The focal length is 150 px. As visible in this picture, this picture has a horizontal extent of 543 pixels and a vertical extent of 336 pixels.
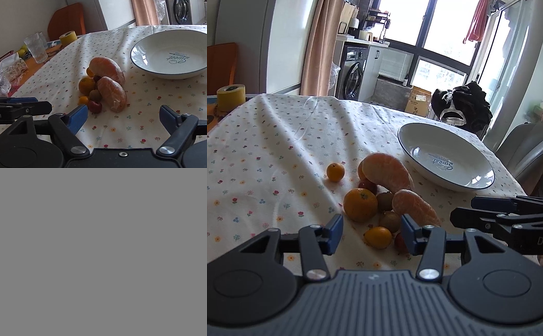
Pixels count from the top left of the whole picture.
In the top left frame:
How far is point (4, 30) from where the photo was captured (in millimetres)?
1097

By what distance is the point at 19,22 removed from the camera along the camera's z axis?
115.8 cm

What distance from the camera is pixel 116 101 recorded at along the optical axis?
0.838 feet

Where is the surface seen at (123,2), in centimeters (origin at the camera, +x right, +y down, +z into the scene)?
(14.9, -67.6, 110.7)

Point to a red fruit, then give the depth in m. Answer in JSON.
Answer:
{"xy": [95, 106], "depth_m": 0.266}

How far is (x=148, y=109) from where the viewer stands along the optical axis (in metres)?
0.241

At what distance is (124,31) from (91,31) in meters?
0.768

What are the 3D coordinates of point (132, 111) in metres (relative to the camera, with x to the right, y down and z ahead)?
(0.049, 0.048, 0.250)

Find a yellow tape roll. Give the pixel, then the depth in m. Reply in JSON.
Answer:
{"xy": [67, 37], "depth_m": 0.650}

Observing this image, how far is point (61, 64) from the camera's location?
1.670ft

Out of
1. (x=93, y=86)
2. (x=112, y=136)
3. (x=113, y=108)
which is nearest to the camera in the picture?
(x=112, y=136)

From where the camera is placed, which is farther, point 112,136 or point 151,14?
point 151,14

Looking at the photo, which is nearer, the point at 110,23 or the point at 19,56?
the point at 19,56

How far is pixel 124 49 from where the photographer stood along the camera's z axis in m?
0.434

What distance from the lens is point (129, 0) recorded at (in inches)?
44.65

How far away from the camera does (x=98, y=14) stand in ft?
3.543

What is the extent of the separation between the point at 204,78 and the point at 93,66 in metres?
0.227

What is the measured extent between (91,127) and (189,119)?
195mm

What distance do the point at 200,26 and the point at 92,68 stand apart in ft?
1.343

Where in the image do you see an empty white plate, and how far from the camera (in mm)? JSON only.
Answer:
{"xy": [205, 46], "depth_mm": 281}
